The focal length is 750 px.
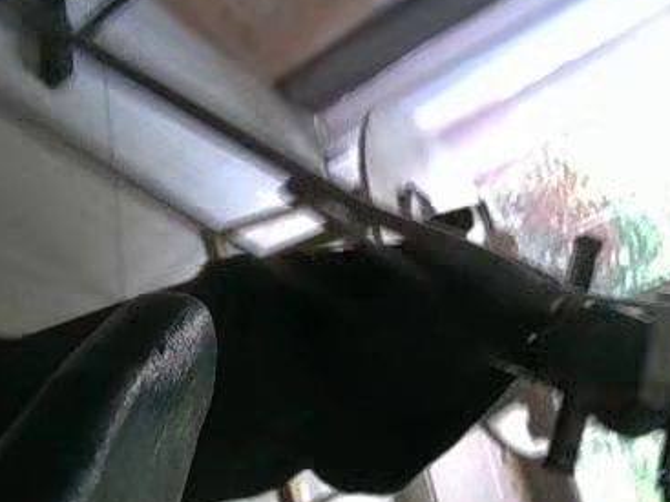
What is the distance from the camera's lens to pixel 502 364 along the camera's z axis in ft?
1.30

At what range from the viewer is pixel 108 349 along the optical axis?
3.13 inches

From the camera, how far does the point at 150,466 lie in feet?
0.25

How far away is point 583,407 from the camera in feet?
1.15

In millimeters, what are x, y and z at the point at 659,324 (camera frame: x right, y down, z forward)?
(148, 34, 332)

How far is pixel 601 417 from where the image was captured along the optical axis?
34.6 cm

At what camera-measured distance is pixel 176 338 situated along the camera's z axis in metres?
0.09

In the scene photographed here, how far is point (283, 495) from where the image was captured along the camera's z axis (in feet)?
4.21

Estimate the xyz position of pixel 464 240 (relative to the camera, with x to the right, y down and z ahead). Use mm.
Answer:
(70, -5, 396)

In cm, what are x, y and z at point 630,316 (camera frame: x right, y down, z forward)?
(13.9, 3.1, 34.3)

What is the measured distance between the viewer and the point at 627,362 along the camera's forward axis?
33.7 centimetres

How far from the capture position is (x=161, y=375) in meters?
0.08
